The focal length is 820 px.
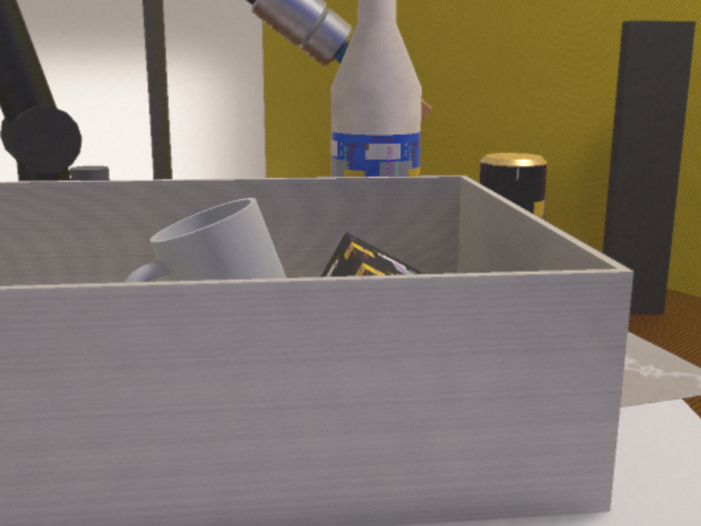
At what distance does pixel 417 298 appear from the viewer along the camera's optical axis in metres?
0.354

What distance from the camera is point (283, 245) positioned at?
0.644 m

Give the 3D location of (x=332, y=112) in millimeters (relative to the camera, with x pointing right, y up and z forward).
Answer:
(-15, 125, 684)

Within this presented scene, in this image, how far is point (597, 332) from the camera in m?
0.368

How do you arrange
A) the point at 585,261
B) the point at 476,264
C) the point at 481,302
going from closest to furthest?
the point at 481,302 → the point at 585,261 → the point at 476,264

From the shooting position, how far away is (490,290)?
14.07 inches

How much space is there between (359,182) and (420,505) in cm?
31.4

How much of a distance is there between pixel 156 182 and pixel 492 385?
13.71 inches

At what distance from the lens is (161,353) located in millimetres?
347

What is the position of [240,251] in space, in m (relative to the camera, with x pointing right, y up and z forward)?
(-0.062, 0.007, 0.462)

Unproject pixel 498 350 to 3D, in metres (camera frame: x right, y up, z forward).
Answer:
(0.066, -0.039, 0.365)

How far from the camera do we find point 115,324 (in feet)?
1.122

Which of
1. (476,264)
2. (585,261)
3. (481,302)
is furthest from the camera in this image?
(476,264)

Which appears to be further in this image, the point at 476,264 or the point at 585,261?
the point at 476,264

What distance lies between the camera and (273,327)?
0.350 metres

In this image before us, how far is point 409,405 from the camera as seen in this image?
36.6 cm

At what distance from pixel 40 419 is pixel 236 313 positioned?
0.095 meters

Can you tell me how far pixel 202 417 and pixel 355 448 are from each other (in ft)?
0.229

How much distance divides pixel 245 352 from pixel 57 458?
0.094m

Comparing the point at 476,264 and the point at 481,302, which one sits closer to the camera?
the point at 481,302

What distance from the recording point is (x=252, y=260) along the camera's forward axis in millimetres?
467

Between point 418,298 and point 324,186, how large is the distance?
0.970ft
